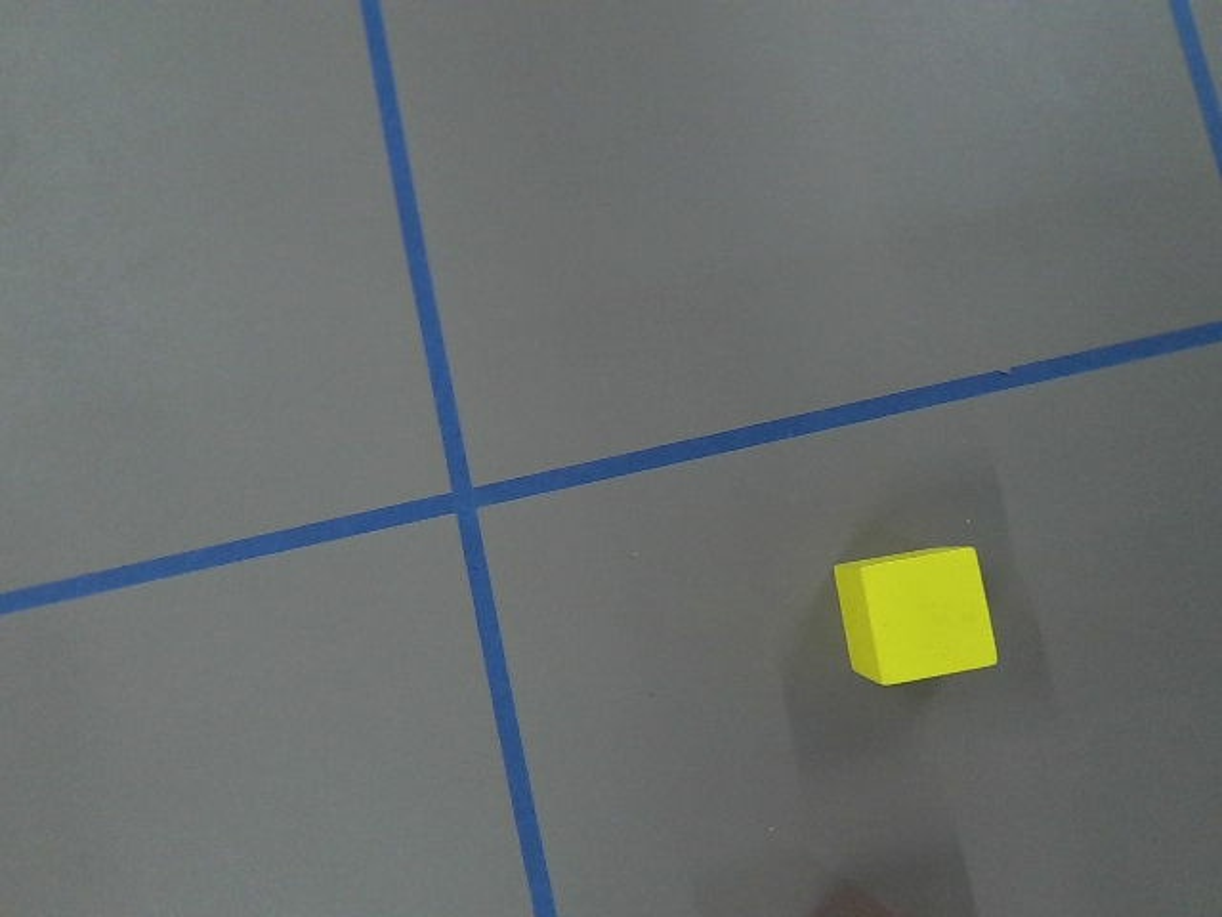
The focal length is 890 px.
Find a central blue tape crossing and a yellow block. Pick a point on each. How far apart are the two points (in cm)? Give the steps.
Central blue tape crossing: pixel (375, 29), depth ≈ 44.0 cm
Yellow block: pixel (913, 606), depth ≈ 36.5 cm
Difference across the image ≈ 36.5 cm
Depth difference = 44.0 − 36.5 = 7.5 cm
Straight-line distance = √(difference across the image² + depth difference²) = √(36.5² + 7.5²) = 37.3 cm
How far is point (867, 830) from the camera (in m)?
0.406
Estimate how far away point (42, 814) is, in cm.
41.2
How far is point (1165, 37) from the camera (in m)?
0.436
